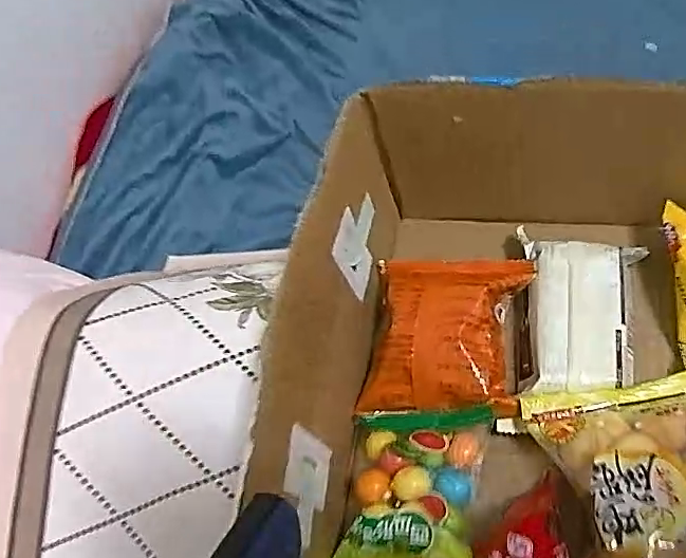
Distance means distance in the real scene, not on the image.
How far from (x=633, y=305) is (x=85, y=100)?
2.946ft

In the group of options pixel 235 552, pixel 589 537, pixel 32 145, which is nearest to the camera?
pixel 235 552

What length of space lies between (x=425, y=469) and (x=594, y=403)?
0.276 ft

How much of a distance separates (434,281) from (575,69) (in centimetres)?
71.8

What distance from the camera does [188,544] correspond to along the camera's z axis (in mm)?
311

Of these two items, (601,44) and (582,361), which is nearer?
(582,361)

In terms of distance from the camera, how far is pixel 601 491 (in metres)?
0.236

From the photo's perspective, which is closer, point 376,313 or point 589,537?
point 589,537

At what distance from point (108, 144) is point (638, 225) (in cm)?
80.6

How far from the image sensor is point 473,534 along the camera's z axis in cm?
27.1

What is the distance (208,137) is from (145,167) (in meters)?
0.102

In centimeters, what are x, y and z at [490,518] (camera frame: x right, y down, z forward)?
(6.5, 11.1, 28.1)

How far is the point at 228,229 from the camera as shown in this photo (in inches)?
33.49

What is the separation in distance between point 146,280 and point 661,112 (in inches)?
13.58

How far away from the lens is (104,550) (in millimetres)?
316

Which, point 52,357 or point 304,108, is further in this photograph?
point 304,108

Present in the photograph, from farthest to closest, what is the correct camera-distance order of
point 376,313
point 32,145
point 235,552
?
point 32,145 > point 376,313 > point 235,552

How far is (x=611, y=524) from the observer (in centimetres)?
22.6

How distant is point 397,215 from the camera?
386 millimetres

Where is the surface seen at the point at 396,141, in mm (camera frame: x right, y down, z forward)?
(27, -73, 338)

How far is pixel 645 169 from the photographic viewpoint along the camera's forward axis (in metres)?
0.310

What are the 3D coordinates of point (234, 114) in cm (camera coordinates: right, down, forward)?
(-17.1, -24.4, 95.0)

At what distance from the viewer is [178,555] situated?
308 mm
